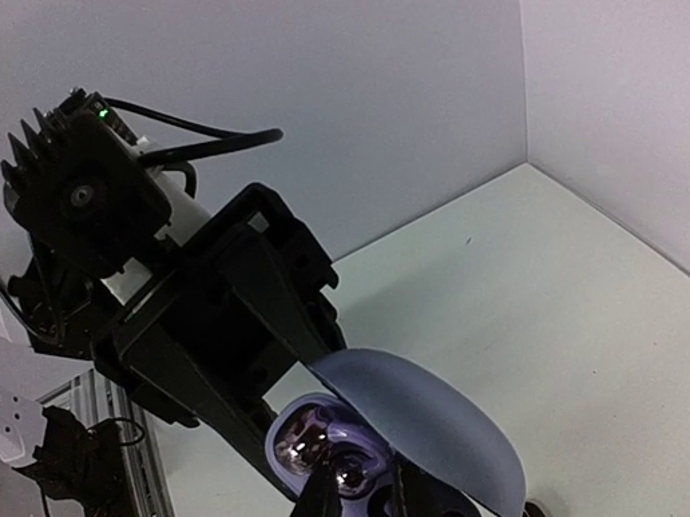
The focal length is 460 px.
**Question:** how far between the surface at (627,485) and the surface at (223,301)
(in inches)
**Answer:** 16.7

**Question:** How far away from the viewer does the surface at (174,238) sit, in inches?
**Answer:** 7.1

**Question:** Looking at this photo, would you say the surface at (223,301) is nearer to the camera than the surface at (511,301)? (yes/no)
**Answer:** Yes

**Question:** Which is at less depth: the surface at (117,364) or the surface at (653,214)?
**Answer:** surface at (117,364)

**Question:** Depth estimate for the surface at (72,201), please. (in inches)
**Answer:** 4.4

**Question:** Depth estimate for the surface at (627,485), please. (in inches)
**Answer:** 13.9

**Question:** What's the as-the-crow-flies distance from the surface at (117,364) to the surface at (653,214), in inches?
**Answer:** 25.4

